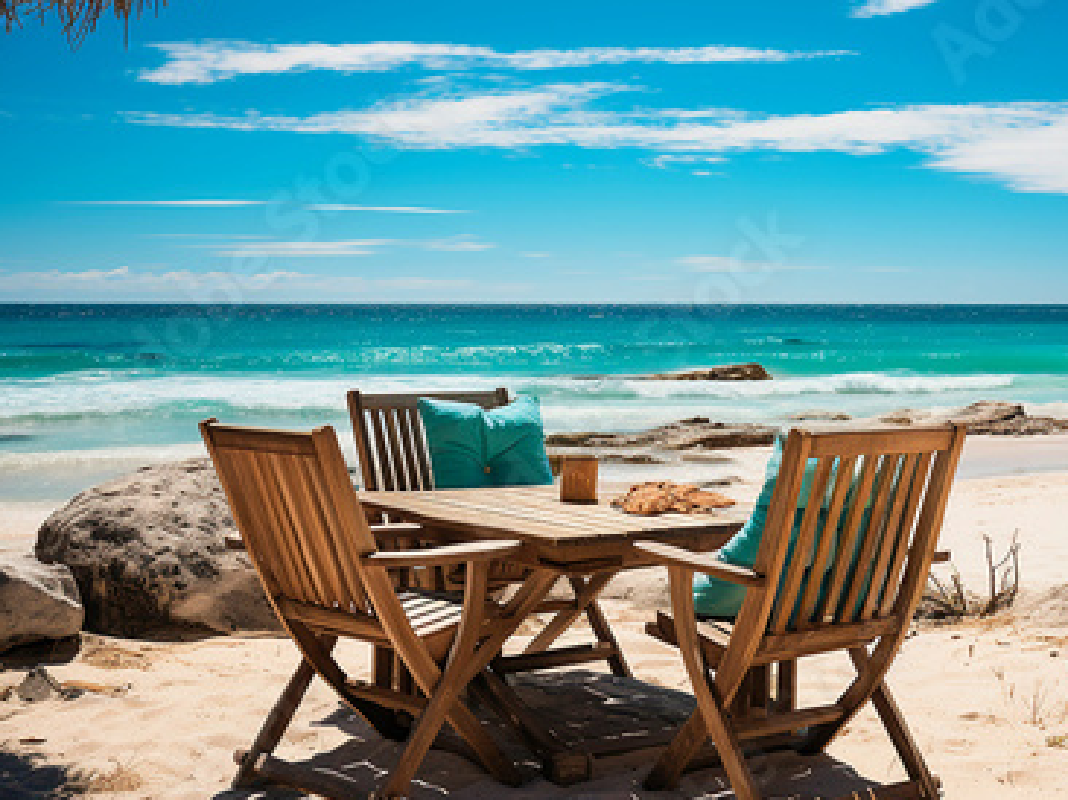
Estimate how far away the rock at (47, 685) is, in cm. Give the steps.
Edges: (14, 691), (81, 691)
Physical size ≈ 22.4 cm
Size in pixels = 81 - 14 = 67 px
Focal length ≈ 1200 px
Depth = focal length × physical size / size in pixels = 1200 × 22.4 / 67 = 401.2 cm
